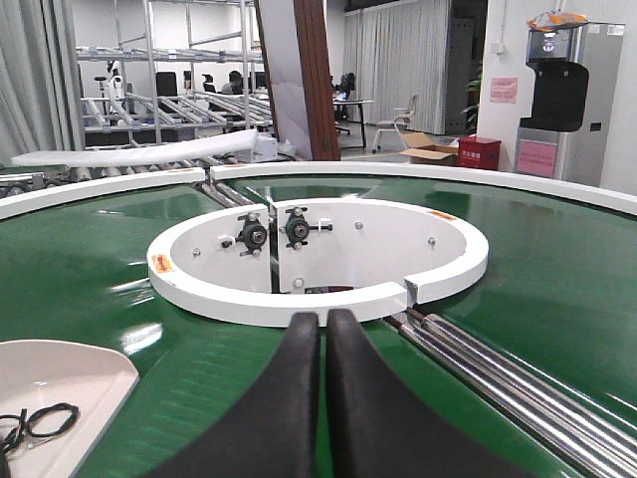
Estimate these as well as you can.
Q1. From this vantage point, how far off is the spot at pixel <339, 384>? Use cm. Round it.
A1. ~9 cm

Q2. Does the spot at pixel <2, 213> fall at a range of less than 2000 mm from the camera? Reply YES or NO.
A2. YES

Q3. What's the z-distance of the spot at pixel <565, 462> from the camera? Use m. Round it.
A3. ~0.46 m

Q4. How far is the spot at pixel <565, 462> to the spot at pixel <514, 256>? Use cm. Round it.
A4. ~56 cm

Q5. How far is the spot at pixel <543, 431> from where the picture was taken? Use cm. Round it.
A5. ~49 cm

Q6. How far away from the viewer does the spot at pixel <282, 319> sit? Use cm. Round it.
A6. ~68 cm

